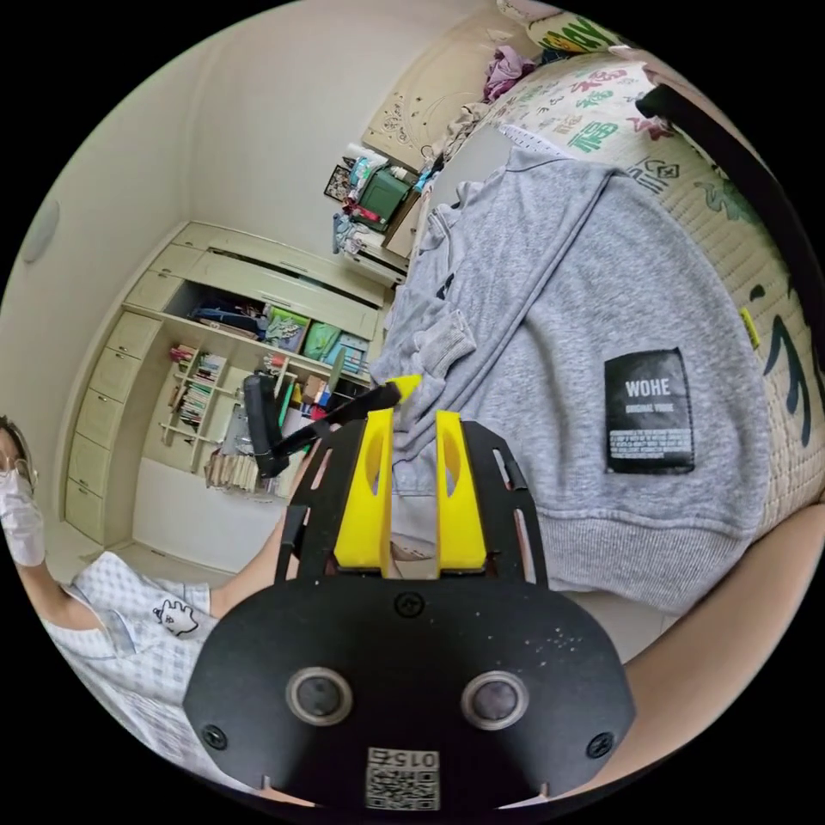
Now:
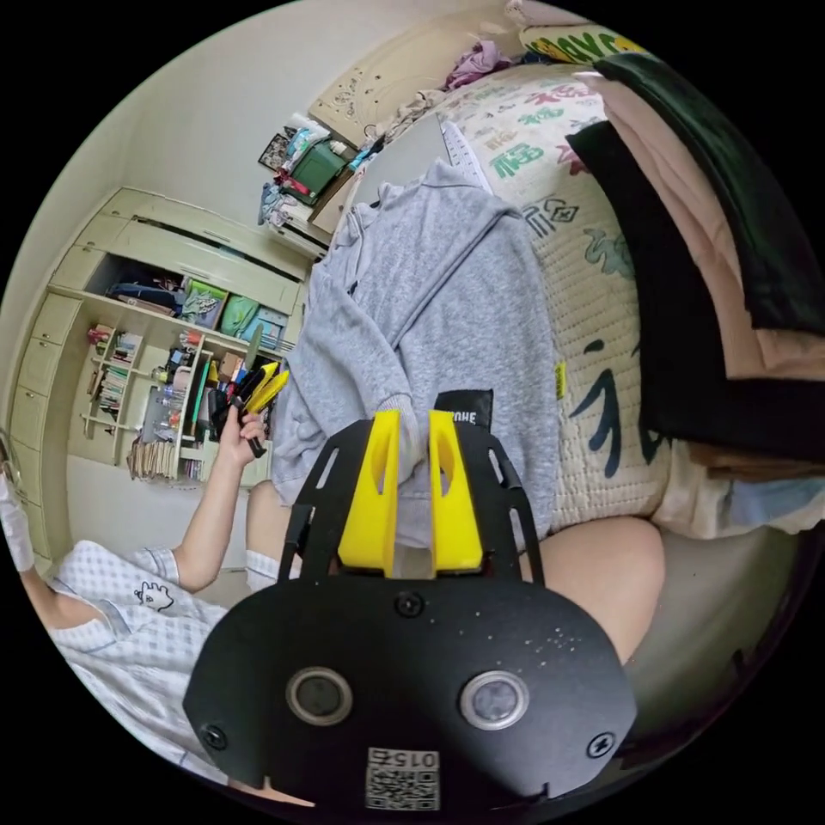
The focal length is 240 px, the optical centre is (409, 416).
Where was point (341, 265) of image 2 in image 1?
[429, 267]
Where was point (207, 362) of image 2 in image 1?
[291, 384]
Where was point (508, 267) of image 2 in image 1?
[640, 220]
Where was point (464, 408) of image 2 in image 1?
[649, 375]
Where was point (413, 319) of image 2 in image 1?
[540, 288]
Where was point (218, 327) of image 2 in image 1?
[302, 352]
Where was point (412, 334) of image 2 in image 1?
[544, 304]
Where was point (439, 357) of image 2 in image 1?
[591, 322]
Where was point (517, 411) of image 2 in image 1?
[715, 371]
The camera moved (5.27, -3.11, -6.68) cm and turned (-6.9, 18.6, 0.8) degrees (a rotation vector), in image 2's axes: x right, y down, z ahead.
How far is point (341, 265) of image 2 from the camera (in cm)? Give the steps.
Match in image 1: (429, 267)
Lens distortion: too large to triangulate
Depth ~ 49.4 cm
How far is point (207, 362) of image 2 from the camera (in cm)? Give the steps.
Match in image 1: (291, 384)
Lens distortion: too large to triangulate
Depth ~ 159.0 cm
